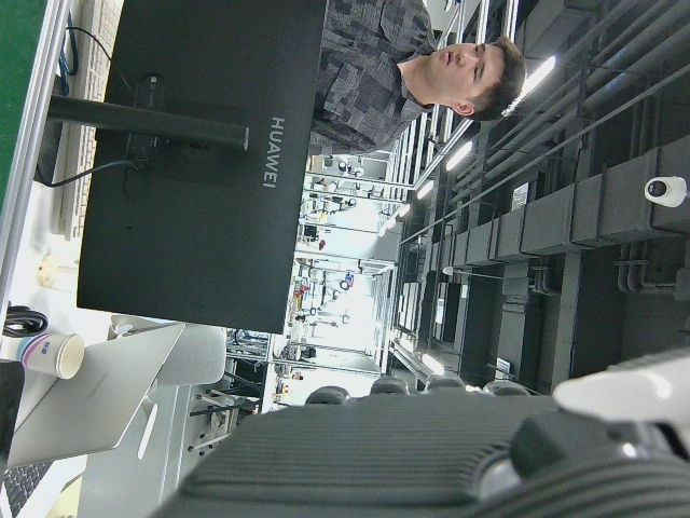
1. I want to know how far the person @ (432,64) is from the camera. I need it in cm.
Looks like 121.3 centimetres.
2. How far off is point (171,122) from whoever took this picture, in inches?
Estimated at 26.2 inches.
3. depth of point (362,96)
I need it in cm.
It's about 126.9 centimetres away.
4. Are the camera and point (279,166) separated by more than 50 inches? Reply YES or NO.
NO
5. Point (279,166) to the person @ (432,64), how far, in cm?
My estimate is 66.9 centimetres.
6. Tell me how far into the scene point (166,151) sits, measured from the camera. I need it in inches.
Close to 28.8 inches.
